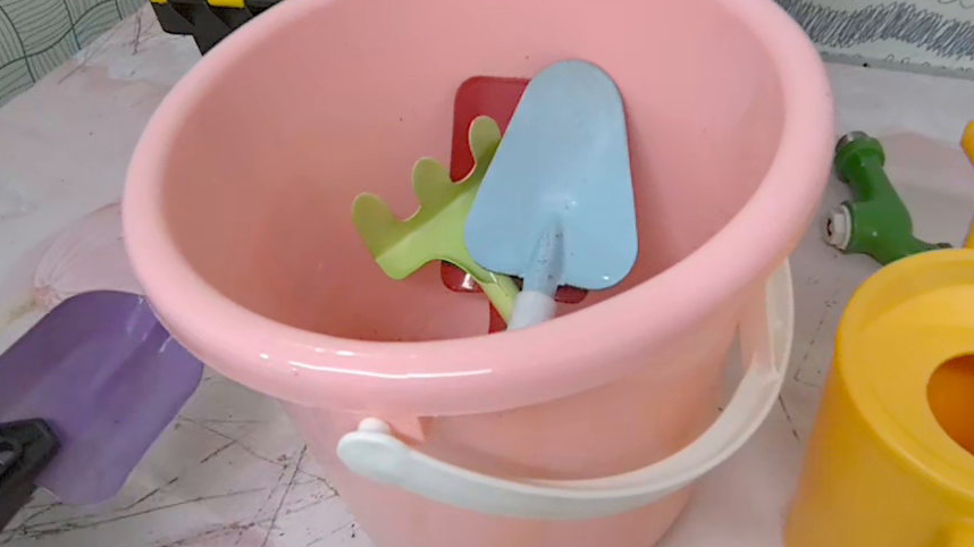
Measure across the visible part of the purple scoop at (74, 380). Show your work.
True span ≈ 7.3 cm
Endpoints: (20, 338), (153, 441)
Span in the image = √((153 - 20)² + (441 - 338)²) = 168 px
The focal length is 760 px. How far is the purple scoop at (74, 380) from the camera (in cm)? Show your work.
Distance = focal length · true span / span in the image = 760 · 7.3 / 168 = 33.0 cm
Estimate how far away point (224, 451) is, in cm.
39.2
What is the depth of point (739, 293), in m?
0.183
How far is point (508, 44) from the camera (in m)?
0.333
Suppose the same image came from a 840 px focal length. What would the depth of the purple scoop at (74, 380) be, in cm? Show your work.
Distance = focal length · true span / span in the image = 840 · 7.3 / 168 = 36.5 cm
